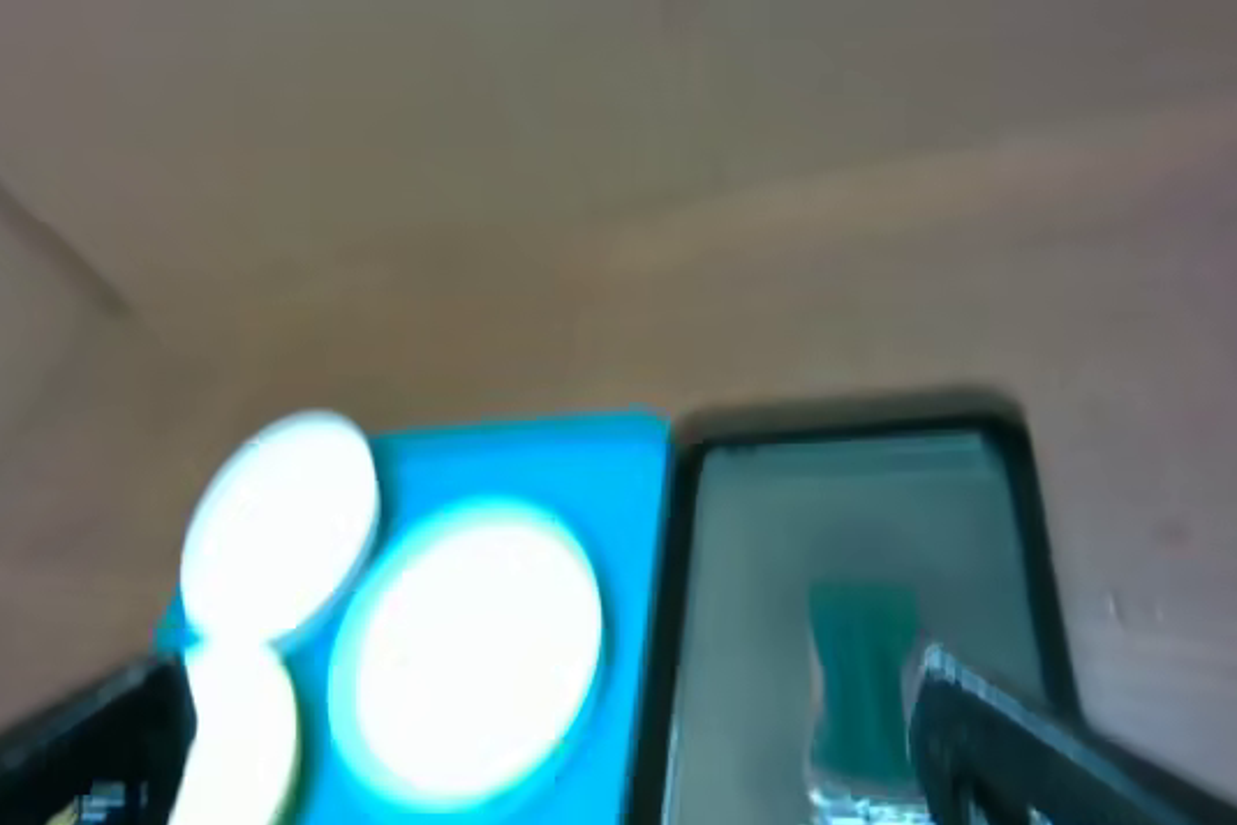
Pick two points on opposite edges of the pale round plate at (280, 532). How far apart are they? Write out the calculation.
Physical size ≈ 19.0 cm
Edge pixels: (193, 625), (364, 437)
Size in pixels = sqrt((364 - 193)^2 + (625 - 437)^2) = 254 px
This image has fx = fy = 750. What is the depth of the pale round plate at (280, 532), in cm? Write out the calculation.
Distance from the camera = focal length * physical size / size in pixels = 750 * 19.0 / 254 = 56.1 cm
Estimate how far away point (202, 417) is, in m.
0.770
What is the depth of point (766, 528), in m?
0.432
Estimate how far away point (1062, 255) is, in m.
0.462
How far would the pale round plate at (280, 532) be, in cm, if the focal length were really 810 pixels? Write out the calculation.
Distance from the camera = focal length * physical size / size in pixels = 810 * 19.0 / 254 = 60.6 cm
